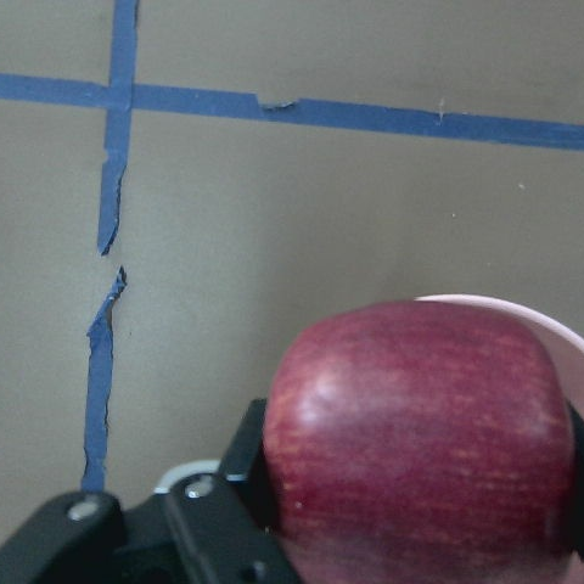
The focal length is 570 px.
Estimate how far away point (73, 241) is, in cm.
22.9
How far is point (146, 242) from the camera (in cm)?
22.8
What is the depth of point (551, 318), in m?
0.222
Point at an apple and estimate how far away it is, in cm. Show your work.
Position in the image: (419, 443)
Edges: (264, 442), (572, 442)
Size in the image = 572 - 264 = 308 px
Actual size: about 6.6 cm
Depth = focal length * actual size / size in the image = 570 * 6.6 / 308 = 12.2 cm
